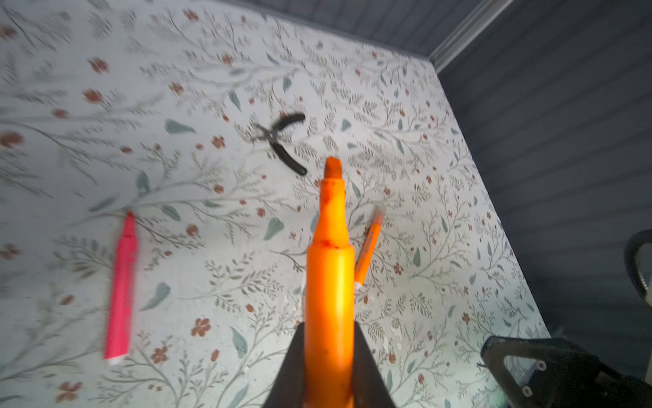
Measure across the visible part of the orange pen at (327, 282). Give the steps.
Real size ≈ 1.4 cm
Opposite edges: (306, 282), (353, 282)
Apparent size = 353 - 306 = 47 px
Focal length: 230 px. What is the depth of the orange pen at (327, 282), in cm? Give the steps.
Distance from the camera = focal length * real size / apparent size = 230 * 1.4 / 47 = 6.9 cm
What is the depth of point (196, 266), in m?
0.242
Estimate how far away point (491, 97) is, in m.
0.602
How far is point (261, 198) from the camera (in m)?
0.298
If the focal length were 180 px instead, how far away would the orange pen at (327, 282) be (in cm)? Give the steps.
Distance from the camera = focal length * real size / apparent size = 180 * 1.4 / 47 = 5.4 cm
